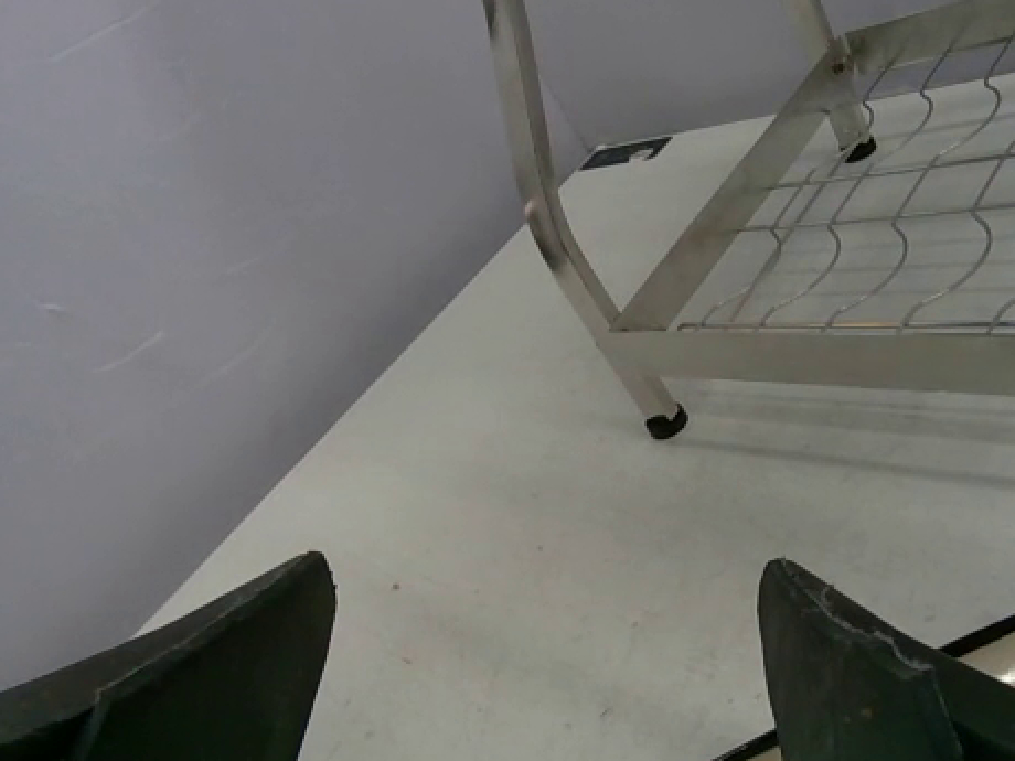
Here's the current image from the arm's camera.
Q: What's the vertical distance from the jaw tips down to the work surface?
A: 7.5 inches
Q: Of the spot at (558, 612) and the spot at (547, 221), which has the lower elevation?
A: the spot at (558, 612)
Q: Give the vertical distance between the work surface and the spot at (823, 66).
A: 2.8 inches
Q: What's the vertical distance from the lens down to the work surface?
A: 11.1 inches
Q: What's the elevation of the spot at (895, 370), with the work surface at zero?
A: 2.5 inches
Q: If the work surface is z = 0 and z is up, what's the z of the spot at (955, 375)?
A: 2.4 inches
